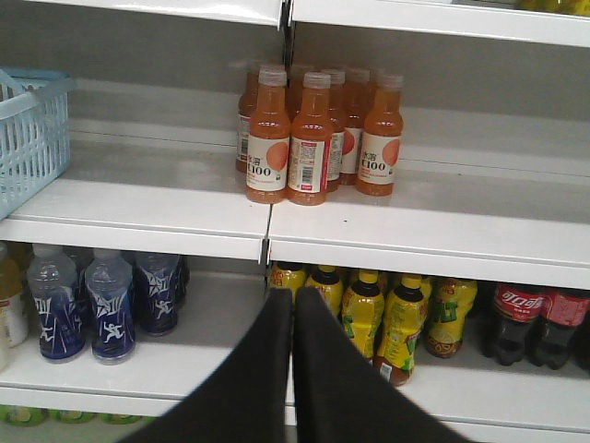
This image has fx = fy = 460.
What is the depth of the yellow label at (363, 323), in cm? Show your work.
Real span ≈ 5.8 cm
Edge pixels: (342, 320), (378, 326)
Span in pixels = √((378 − 342)² + (326 − 320)²) = 36 px
Depth = focal length × real span / span in pixels = 460 × 5.8 / 36 = 74.1 cm
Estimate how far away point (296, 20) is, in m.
0.489
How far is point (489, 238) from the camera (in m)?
0.663
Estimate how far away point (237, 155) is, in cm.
82.4
